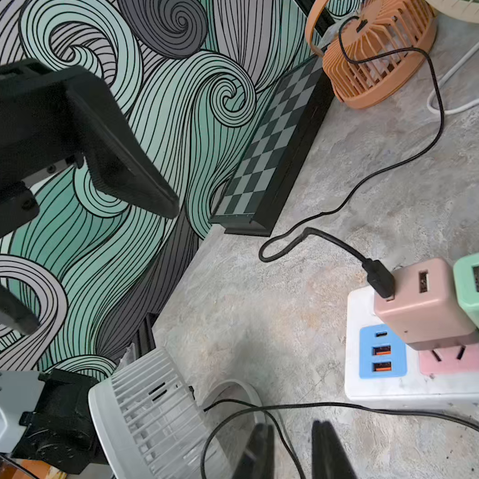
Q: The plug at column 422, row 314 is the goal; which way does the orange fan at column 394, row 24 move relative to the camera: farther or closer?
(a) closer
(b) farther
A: (a)
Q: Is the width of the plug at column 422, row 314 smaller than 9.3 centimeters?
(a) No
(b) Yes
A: (b)
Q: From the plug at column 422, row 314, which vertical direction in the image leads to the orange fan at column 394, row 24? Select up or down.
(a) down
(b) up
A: (b)
